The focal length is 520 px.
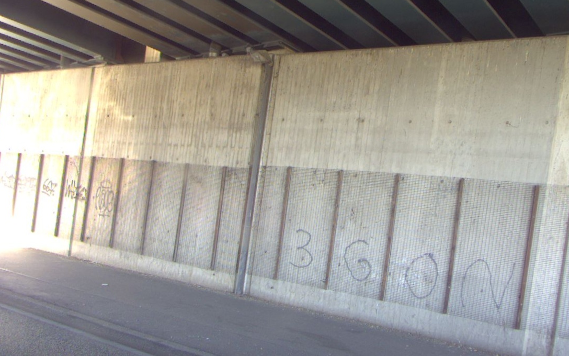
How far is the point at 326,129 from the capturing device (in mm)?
9302

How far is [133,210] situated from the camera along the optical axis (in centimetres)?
1185

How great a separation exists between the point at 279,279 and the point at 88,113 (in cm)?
695

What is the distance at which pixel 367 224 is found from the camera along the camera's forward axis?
8.57 m

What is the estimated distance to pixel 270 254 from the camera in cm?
957

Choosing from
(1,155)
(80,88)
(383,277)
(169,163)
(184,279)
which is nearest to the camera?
(383,277)

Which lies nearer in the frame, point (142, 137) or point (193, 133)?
point (193, 133)

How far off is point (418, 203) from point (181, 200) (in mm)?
5182

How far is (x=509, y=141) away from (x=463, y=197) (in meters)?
1.01

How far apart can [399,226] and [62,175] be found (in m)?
9.11

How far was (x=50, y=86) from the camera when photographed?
1428 cm

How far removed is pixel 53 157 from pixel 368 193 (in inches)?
357

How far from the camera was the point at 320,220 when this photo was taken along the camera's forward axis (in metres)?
9.06

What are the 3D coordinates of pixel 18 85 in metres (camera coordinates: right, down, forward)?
(-7.41, -2.43, 15.18)

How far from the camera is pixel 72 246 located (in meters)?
13.0

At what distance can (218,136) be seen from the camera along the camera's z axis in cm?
1068

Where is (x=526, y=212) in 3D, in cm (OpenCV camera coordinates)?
(346, 46, 723)

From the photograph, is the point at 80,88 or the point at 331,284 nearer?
the point at 331,284

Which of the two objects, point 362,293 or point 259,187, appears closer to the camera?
point 362,293

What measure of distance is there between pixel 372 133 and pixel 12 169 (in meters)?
10.8

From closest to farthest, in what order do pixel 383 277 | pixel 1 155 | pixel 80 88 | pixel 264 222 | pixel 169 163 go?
pixel 383 277, pixel 264 222, pixel 169 163, pixel 80 88, pixel 1 155

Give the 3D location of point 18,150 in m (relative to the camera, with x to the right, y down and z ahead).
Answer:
(-7.33, -0.69, 14.80)

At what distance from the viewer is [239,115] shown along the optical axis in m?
10.5
